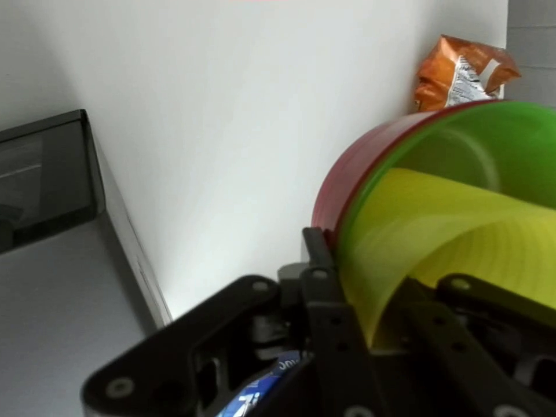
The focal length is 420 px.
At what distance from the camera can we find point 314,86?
45.3 cm

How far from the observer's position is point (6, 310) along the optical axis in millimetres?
202

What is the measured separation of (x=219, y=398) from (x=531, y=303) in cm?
8.5

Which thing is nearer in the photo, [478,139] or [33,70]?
[478,139]

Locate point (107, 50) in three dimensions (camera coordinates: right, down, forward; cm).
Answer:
(-14.8, -13.8, 36.3)

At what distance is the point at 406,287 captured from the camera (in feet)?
0.407

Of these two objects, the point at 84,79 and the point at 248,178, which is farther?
the point at 248,178

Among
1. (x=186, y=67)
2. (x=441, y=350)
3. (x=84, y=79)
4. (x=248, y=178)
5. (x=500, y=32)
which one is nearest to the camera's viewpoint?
(x=441, y=350)

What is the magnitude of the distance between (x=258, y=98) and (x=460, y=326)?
0.368 metres

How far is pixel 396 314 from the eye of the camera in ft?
0.361

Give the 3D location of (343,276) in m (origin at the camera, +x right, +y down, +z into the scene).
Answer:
(0.022, 0.024, 0.148)

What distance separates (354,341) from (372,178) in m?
0.071

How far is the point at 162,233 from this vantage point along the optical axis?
0.446 m

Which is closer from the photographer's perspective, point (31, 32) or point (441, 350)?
point (441, 350)

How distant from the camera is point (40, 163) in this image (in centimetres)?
27.2

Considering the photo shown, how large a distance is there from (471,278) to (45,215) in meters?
0.195

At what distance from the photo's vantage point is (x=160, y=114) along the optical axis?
0.401m

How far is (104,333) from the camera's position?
0.227m

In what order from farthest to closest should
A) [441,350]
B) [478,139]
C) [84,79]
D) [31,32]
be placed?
[84,79] → [31,32] → [478,139] → [441,350]

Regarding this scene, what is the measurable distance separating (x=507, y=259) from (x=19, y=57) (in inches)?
14.74

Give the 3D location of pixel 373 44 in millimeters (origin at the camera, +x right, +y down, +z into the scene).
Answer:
(101, -174, 460)

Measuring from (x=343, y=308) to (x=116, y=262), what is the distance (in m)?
0.149

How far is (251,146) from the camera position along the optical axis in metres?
0.450
